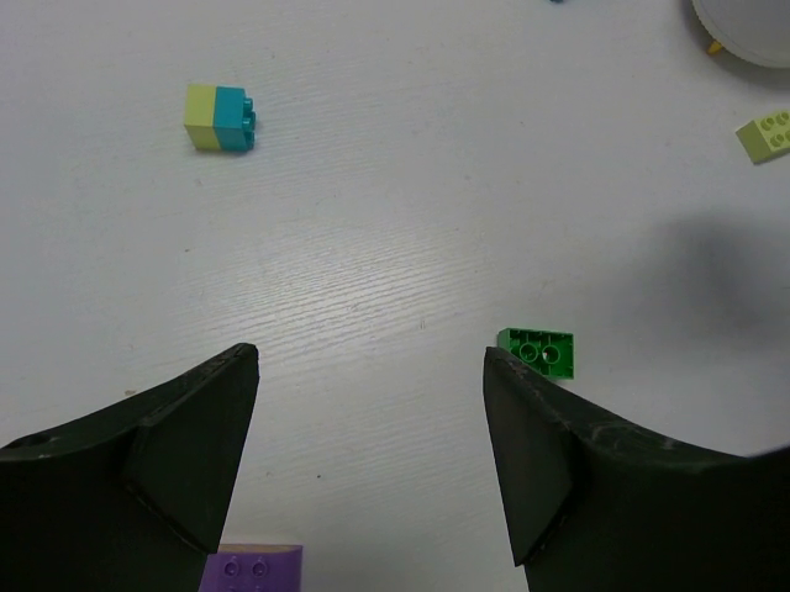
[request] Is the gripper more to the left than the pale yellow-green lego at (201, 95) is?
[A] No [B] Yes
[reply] A
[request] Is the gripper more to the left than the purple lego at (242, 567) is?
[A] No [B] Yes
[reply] A
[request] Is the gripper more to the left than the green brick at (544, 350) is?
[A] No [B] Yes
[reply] B
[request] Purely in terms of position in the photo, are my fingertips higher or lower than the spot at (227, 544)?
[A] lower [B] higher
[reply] B
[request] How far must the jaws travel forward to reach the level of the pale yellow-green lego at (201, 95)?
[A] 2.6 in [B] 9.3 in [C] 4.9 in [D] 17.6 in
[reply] B
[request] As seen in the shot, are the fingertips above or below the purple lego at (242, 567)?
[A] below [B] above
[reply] B
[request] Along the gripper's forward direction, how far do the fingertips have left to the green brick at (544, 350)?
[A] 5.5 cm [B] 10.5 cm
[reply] B
